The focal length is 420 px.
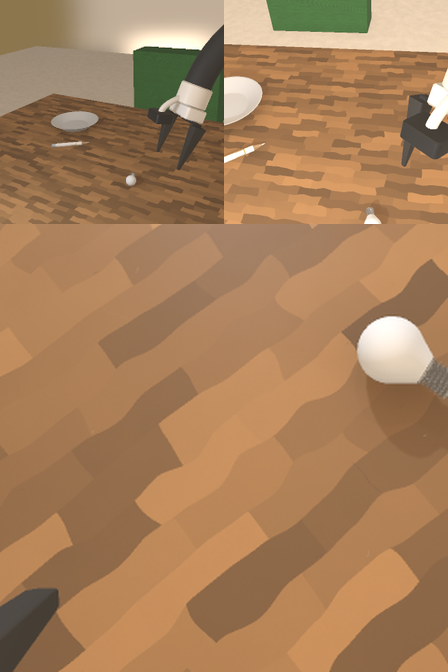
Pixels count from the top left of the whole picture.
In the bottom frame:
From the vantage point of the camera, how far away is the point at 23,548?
189mm

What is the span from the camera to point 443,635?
0.486 ft

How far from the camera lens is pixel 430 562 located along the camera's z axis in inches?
6.00

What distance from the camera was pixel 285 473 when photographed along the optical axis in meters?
0.169

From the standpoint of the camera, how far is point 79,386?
19.5 cm

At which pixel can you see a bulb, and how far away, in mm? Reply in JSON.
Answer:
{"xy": [402, 357], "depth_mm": 142}

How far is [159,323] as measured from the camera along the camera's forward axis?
0.191 meters

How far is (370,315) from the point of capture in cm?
17.0

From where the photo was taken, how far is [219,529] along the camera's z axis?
6.79 inches

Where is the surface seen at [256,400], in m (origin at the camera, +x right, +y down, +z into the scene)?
(0.014, -0.020, 0.176)
